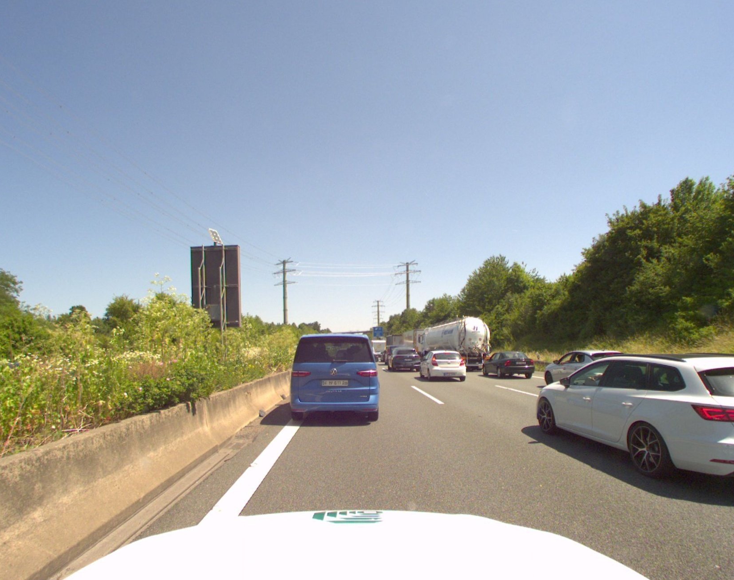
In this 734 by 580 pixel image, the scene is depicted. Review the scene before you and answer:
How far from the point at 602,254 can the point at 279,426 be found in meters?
35.5

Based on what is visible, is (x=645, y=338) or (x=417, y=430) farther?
(x=645, y=338)

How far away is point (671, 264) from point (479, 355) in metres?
14.2

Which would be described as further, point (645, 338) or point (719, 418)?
point (645, 338)

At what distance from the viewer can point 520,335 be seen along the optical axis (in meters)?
53.5

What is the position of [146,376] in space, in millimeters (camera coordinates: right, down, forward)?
(-2790, 1078, 5189)

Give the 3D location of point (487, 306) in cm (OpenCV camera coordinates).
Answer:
(1799, 273, 6659)

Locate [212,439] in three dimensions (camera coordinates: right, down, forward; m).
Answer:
(-2.39, 2.26, 6.28)

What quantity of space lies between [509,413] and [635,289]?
27399 millimetres

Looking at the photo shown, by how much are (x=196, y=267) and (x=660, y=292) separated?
30.9 meters

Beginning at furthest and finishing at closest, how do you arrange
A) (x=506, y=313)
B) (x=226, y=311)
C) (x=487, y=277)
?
(x=487, y=277) → (x=506, y=313) → (x=226, y=311)

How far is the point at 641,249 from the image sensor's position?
33.9 meters

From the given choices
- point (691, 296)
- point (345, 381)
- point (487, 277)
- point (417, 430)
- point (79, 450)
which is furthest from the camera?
point (487, 277)

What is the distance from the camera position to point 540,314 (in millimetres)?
45122

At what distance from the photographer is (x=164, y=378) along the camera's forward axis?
213 inches

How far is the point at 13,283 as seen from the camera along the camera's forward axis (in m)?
57.2

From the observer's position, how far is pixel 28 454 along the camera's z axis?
116 inches

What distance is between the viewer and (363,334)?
9.25 metres

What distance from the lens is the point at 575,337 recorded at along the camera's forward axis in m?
39.0

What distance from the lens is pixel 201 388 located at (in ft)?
20.7

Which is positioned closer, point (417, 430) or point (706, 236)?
point (417, 430)

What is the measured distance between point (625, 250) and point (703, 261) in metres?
6.37

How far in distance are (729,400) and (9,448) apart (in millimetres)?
6421
